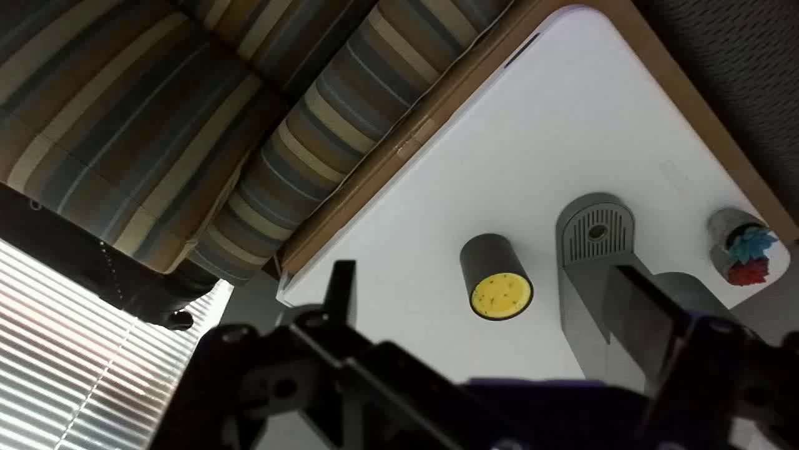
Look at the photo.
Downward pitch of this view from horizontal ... 59°
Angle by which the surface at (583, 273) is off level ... 89°
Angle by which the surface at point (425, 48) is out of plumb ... 84°
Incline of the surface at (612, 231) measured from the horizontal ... 1°
